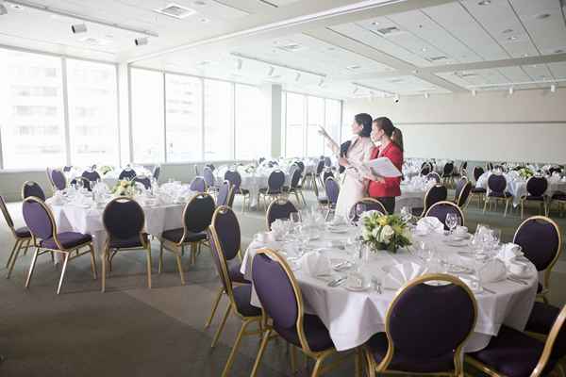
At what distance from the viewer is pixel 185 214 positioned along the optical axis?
4555 millimetres

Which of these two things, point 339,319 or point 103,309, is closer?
point 339,319

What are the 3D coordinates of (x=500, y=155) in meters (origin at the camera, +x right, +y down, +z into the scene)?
(9.01, -1.35, 16.81)

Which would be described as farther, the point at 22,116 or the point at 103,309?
the point at 22,116

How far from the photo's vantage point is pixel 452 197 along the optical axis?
12.0 metres

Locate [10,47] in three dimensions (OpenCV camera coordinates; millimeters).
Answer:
(-6562, -3401, 9781)

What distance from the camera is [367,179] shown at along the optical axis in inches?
175

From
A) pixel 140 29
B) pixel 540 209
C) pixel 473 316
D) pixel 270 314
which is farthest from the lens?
pixel 540 209

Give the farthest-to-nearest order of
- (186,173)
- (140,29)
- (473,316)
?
(186,173) → (140,29) → (473,316)

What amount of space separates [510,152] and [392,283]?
16.8 m

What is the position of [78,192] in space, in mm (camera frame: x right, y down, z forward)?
(-2671, 56, 5305)

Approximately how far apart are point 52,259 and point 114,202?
1.77m

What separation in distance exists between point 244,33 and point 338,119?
1324cm

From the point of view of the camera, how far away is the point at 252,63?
37.5 ft

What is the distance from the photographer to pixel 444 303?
6.44 feet

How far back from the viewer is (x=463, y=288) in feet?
6.44

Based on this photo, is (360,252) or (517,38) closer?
(360,252)

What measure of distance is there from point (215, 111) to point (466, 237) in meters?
12.7

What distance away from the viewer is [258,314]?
2746 mm

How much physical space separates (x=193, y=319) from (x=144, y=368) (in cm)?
83

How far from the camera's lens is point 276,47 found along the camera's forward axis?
378 inches

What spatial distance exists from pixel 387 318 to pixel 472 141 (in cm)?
1736

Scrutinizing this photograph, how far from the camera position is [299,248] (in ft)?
9.73
